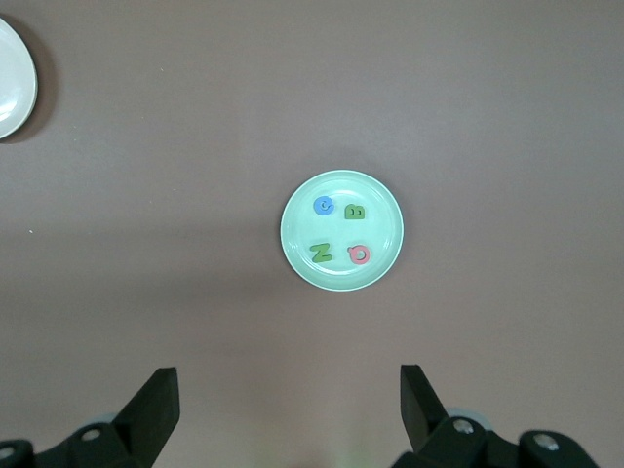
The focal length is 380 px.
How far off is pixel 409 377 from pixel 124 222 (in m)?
0.615

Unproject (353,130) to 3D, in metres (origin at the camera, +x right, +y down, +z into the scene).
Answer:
(0.063, -0.169, 0.606)

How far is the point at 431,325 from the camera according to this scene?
65.7 cm

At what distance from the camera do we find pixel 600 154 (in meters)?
0.608

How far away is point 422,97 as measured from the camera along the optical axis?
59.7 centimetres

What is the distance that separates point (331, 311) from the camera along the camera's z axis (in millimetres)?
655

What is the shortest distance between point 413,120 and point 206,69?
1.113 ft

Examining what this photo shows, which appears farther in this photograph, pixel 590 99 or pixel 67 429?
pixel 67 429

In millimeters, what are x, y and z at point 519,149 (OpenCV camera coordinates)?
(333, -139, 608)

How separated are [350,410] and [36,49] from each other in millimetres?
798

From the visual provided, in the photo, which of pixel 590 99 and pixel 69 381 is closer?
pixel 590 99

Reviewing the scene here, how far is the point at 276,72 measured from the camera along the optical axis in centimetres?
59.2

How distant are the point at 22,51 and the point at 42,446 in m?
0.693

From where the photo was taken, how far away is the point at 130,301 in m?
0.655

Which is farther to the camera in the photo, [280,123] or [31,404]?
[31,404]

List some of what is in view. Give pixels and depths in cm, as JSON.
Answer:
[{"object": "mint plate", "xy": [297, 245], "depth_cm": 63.0}]

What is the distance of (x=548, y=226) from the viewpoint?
2.059 ft

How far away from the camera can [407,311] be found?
654 mm
